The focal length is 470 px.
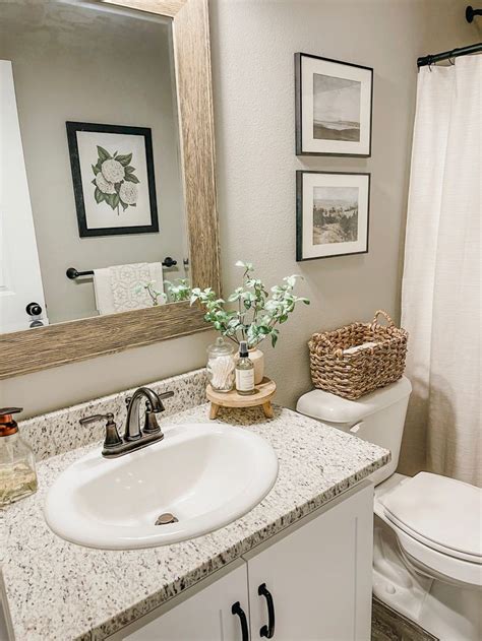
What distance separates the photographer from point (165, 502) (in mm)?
1108

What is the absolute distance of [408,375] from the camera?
1966 millimetres

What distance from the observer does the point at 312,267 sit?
1613 millimetres

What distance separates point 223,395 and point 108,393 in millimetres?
302

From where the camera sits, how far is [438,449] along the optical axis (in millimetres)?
1938

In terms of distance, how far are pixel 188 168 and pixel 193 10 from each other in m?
0.39

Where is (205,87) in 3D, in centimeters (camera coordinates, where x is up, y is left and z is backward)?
(61, 9, -124)

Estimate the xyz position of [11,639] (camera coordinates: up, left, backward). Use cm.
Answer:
(-52, 37, -76)

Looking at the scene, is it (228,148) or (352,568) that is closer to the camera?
(352,568)

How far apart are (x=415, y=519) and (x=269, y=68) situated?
54.8 inches

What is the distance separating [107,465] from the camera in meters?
1.05

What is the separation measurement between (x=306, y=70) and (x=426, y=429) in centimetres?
149

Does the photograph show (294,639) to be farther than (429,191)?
No

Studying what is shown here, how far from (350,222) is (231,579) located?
1.24m

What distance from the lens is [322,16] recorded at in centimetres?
147

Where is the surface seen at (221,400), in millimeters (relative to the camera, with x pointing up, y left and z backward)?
(-209, 52, -1227)

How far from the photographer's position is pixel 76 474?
39.7 inches

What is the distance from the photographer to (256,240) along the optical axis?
4.75 ft

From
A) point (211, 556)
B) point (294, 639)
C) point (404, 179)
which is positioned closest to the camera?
point (211, 556)

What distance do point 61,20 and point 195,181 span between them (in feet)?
1.51

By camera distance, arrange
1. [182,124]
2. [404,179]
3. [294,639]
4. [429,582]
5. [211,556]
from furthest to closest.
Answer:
1. [404,179]
2. [429,582]
3. [182,124]
4. [294,639]
5. [211,556]

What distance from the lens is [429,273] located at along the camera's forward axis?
1.86 metres

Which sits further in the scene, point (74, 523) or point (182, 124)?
point (182, 124)
